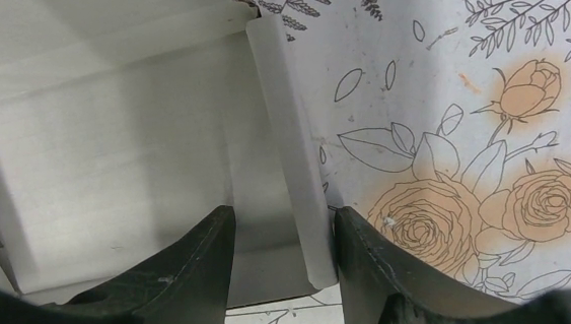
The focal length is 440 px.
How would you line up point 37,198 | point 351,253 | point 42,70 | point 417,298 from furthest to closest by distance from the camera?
point 37,198 → point 42,70 → point 351,253 → point 417,298

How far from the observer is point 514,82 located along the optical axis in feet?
0.44

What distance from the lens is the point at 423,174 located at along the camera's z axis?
146 mm

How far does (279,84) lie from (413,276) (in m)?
0.07

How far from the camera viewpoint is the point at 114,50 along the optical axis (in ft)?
0.42

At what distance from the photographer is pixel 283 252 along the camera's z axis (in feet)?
0.52

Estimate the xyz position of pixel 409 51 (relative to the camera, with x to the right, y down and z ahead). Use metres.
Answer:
(0.038, -0.034, 0.134)

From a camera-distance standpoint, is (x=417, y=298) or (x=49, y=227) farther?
(x=49, y=227)

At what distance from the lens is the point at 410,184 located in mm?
147

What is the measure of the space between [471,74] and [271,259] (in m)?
0.09

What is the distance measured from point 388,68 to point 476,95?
0.094 feet

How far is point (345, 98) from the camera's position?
0.460 feet

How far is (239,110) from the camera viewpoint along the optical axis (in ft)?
0.47

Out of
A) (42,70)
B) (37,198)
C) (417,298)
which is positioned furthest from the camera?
(37,198)

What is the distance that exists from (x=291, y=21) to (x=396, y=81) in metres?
0.04

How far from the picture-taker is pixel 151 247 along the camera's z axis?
0.16m

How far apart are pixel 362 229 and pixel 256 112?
51mm

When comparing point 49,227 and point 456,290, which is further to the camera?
point 49,227

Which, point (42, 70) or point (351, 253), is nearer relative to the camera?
point (351, 253)

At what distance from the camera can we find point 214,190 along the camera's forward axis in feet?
0.50

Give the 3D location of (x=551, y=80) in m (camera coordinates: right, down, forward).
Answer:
(0.082, -0.025, 0.134)

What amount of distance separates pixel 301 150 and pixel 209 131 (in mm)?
35

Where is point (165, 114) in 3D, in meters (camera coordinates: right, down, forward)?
(-0.039, -0.016, 0.144)
